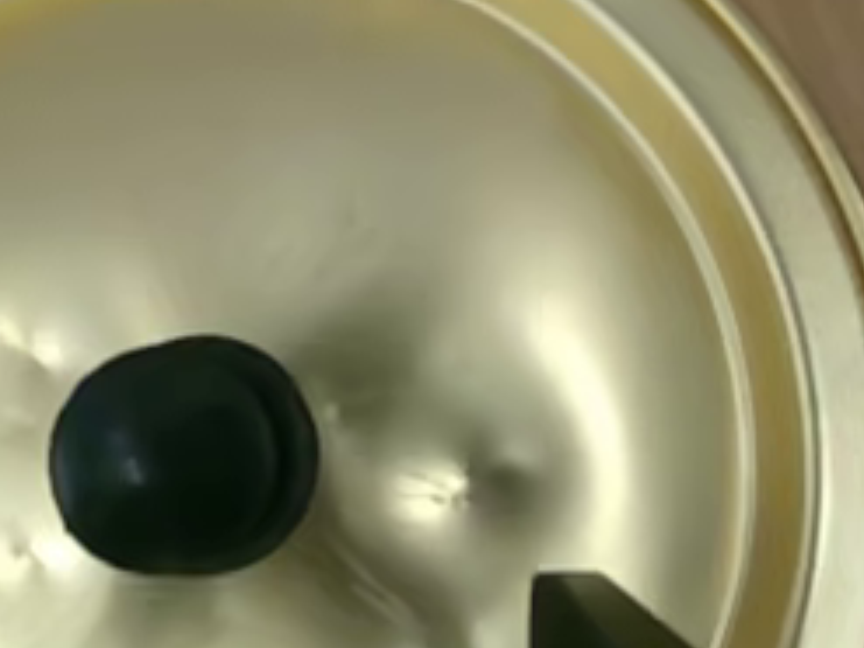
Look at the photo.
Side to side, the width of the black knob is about 3.0 centimetres.
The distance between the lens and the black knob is 13.8 centimetres.
